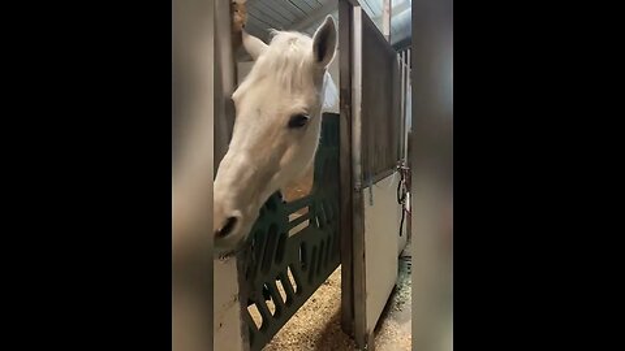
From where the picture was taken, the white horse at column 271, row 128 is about 1.599 m away.
